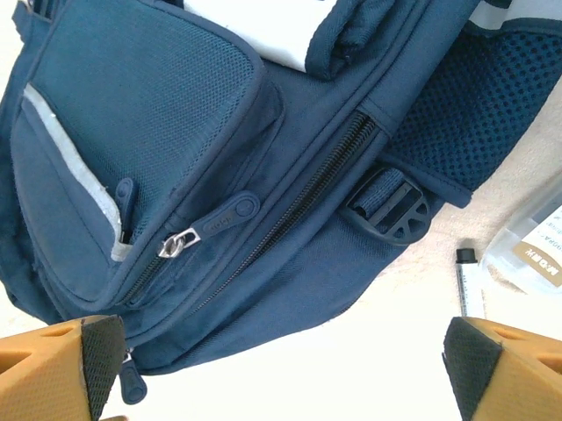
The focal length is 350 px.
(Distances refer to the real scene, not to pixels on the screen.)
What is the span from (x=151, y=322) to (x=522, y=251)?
0.181 meters

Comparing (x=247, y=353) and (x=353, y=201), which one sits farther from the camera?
(x=247, y=353)

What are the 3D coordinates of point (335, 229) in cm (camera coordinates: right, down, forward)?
(2.6, 1.0, 16.2)

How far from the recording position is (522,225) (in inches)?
6.67

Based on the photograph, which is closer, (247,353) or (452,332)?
(452,332)

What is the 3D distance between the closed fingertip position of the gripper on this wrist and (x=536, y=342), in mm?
59

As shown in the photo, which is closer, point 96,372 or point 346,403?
point 96,372

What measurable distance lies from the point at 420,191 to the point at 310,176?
4.9cm

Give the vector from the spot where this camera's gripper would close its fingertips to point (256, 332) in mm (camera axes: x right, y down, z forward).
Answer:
(-12, 31, 87)

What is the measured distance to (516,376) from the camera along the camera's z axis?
6.7 cm

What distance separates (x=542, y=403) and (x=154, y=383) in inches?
11.40

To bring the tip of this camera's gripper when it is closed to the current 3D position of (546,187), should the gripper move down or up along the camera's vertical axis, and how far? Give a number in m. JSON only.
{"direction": "up", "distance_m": 0.045}

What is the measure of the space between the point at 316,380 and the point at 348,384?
21 mm

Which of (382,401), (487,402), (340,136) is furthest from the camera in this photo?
(382,401)

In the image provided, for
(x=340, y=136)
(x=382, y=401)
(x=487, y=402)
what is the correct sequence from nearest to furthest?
(x=487, y=402) → (x=340, y=136) → (x=382, y=401)

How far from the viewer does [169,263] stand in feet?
0.513

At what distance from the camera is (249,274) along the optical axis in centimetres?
16.5

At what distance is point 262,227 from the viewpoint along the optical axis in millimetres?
154

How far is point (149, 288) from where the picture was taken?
0.162 meters

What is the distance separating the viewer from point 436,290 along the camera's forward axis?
0.635 ft

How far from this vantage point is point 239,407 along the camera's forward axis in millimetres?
247

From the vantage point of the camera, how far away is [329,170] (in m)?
0.149

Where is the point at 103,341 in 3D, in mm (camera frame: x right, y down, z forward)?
(-45, 34, 87)

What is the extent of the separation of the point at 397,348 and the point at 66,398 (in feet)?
0.581

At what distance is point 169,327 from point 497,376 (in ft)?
0.457

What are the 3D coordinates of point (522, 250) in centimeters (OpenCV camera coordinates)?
(11.6, 2.0, 16.3)

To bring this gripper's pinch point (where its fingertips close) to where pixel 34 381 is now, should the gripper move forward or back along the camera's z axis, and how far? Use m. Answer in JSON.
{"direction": "back", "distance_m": 0.029}
